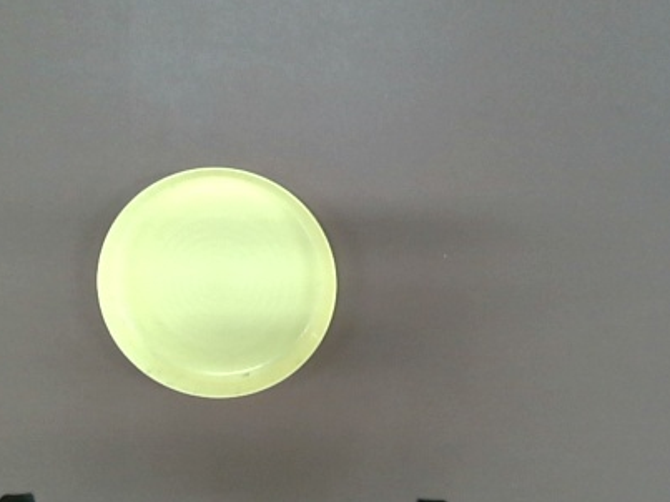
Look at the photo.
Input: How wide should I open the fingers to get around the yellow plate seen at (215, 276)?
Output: Probably around 7.3 inches.
